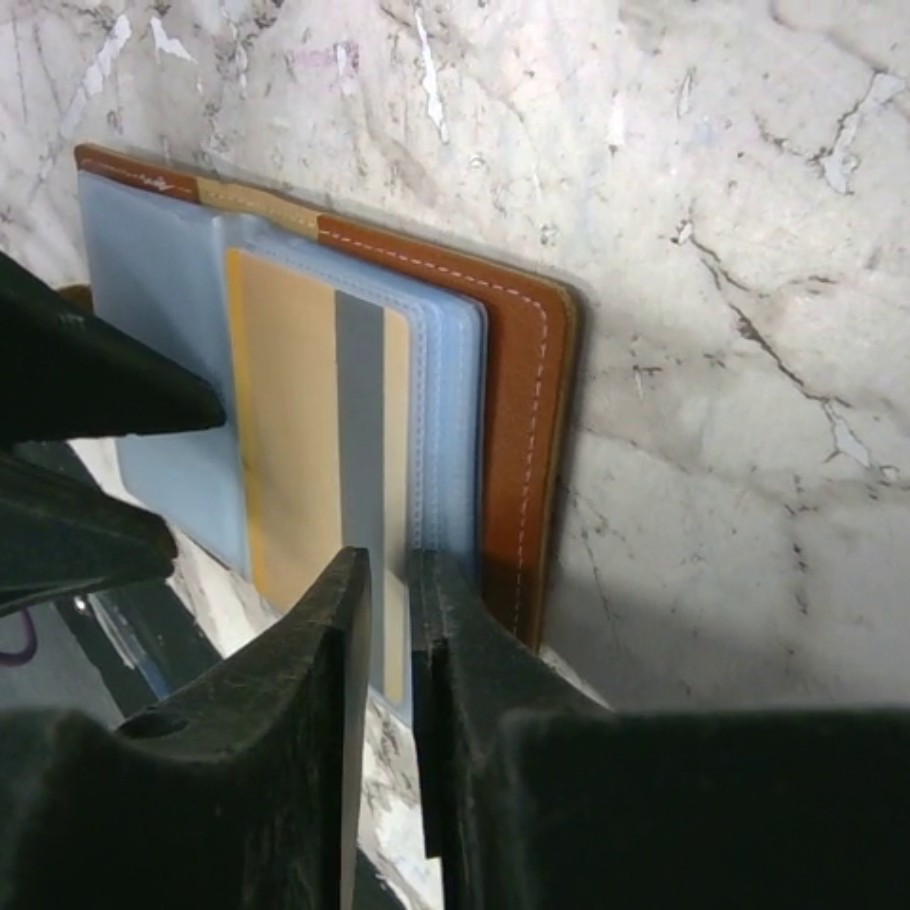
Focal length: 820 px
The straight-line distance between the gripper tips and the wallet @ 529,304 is 0.055 metres.
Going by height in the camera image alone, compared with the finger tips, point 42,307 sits higher.
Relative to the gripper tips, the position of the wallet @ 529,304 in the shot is higher.
